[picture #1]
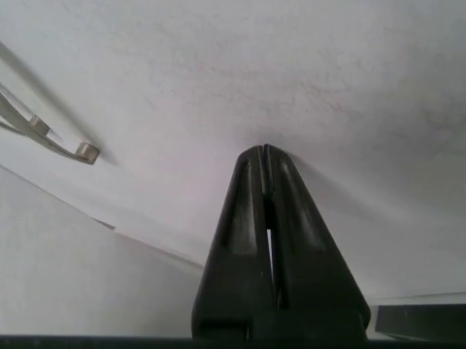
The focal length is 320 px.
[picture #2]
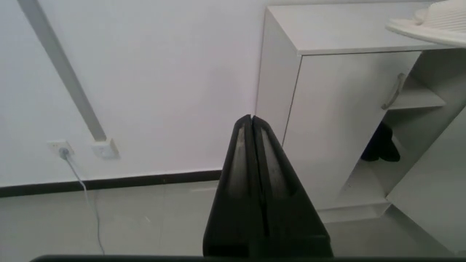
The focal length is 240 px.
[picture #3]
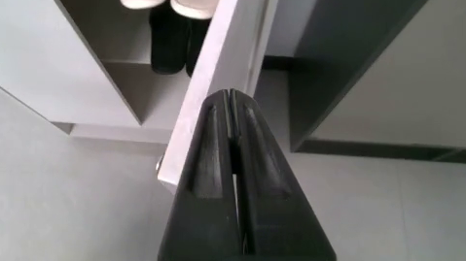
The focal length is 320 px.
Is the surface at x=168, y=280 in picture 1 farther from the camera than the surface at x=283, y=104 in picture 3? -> no
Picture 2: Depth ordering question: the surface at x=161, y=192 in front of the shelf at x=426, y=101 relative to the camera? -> no
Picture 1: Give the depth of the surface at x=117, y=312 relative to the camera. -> about 87.6 cm
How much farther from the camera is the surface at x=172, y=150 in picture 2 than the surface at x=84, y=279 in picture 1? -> 15.9 cm
